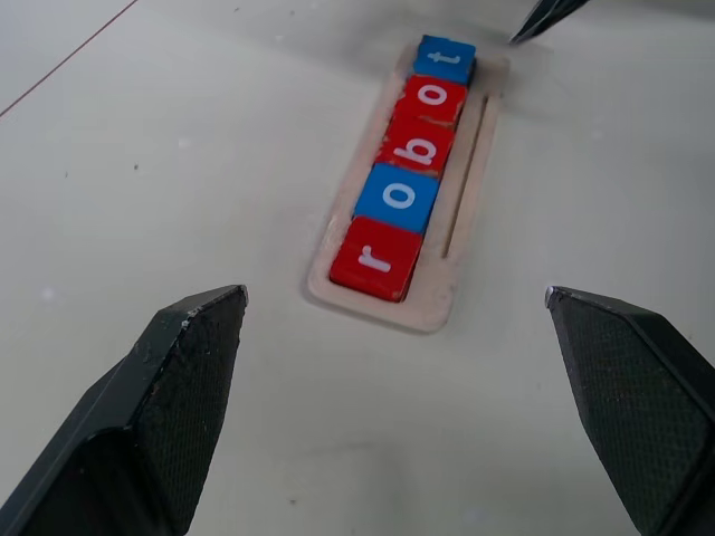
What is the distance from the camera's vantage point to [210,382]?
79mm

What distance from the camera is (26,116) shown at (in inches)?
9.20

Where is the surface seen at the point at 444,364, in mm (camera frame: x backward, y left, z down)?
(-172, -33, 37)

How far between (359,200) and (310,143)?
0.048 m

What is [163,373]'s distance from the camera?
0.208 feet

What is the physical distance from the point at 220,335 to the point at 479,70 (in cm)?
22.4

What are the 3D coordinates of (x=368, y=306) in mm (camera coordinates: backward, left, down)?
(-182, -4, 15)

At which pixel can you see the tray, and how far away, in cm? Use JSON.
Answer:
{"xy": [464, 168], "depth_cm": 21.3}

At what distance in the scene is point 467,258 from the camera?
0.193 m

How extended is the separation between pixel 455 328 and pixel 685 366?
0.116 m

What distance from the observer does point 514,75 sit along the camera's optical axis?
0.245 meters

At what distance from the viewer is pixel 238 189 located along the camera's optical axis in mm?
210

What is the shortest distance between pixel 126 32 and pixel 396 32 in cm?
16.4

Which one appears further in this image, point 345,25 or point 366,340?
point 345,25

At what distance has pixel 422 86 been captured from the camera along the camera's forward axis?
22.9 cm

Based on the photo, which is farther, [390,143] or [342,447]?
[390,143]

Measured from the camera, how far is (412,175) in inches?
8.07

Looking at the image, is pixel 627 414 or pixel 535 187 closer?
pixel 627 414
